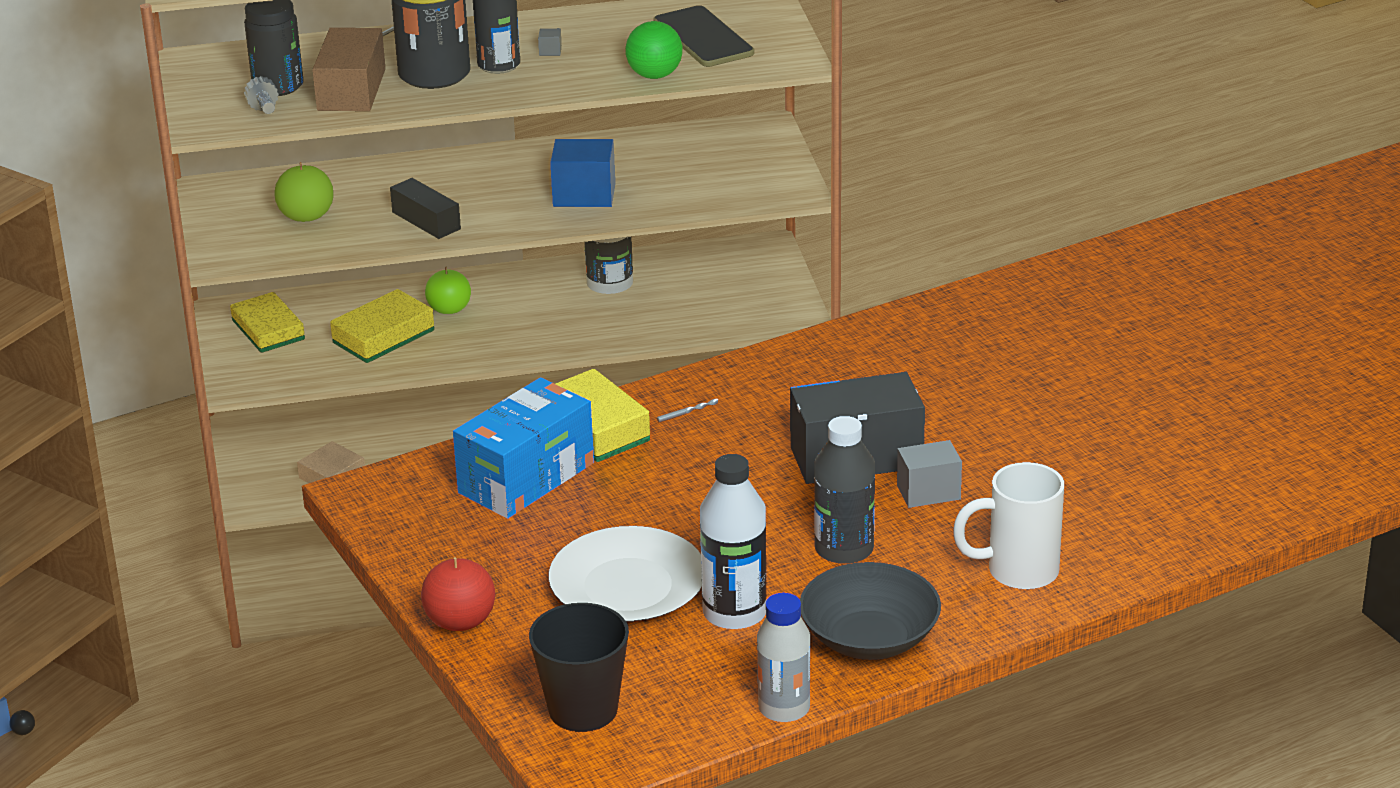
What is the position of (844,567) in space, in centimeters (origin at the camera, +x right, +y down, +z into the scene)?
(13.2, 15.8, 259.3)

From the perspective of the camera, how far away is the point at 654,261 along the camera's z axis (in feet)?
12.494

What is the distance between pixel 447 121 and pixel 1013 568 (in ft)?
3.563

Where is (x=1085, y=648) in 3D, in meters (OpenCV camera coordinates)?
(0.500, 0.330, 3.694)

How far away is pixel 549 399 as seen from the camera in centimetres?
277.0

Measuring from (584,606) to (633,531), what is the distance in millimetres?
216

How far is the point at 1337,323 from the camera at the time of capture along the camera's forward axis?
9.819 ft

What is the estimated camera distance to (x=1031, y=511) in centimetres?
257.3

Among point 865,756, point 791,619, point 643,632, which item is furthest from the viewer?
point 865,756

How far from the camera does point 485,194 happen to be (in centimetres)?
359.8

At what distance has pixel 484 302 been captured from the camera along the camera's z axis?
3.730 metres

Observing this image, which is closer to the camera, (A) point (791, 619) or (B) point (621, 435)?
(A) point (791, 619)

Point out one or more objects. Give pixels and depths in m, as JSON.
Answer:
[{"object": "cup", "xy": [580, 663], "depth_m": 2.409}]

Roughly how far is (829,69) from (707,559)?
107.2cm

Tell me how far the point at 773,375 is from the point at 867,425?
0.697 ft

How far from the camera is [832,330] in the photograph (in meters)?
3.004

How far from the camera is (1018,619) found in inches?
101.71

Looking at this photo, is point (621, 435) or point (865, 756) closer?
point (621, 435)
